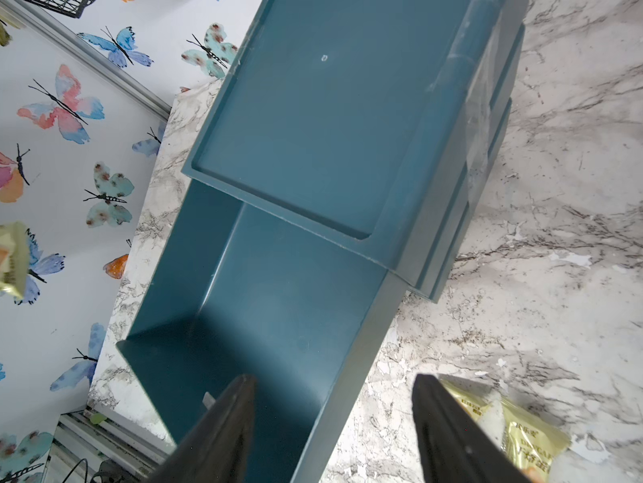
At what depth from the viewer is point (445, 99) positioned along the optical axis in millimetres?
127

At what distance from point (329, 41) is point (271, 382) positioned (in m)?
0.236

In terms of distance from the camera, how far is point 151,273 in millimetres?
585

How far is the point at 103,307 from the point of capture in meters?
0.670

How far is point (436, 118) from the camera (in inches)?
4.99

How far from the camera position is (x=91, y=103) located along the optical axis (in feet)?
2.116

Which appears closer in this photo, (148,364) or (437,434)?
(437,434)

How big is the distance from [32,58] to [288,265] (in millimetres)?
744

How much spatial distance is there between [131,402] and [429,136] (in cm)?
64.8

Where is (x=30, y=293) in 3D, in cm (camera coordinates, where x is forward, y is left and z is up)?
(56.2, 59.4, -9.8)

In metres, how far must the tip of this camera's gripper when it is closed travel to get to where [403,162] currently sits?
0.098

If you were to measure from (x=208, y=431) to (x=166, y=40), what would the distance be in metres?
0.748

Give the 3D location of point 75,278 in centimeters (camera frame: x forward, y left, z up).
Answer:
(62.5, 56.0, -7.8)

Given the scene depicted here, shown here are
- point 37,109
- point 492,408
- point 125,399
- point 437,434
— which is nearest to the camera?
point 437,434

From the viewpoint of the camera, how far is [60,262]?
603mm

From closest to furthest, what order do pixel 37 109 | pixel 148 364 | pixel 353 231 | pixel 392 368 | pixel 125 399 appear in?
pixel 353 231 → pixel 148 364 → pixel 392 368 → pixel 125 399 → pixel 37 109

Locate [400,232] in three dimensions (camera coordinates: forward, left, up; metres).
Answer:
(0.123, -0.037, 0.004)

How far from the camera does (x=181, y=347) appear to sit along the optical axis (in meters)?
0.246

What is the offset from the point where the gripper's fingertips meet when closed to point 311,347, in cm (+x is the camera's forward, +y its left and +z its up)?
(11.4, 1.0, -2.6)

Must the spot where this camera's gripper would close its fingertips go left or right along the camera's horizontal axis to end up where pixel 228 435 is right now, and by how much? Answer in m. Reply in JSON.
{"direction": "left", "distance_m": 0.029}

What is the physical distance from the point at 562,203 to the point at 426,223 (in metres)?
0.240

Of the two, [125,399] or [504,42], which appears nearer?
[504,42]

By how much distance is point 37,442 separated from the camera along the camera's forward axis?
57.2cm

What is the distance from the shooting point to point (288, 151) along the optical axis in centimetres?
16.9

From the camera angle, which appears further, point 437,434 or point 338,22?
point 338,22

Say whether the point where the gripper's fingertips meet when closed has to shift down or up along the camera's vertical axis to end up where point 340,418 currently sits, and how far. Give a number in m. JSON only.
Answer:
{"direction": "down", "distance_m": 0.049}

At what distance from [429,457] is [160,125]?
0.936m
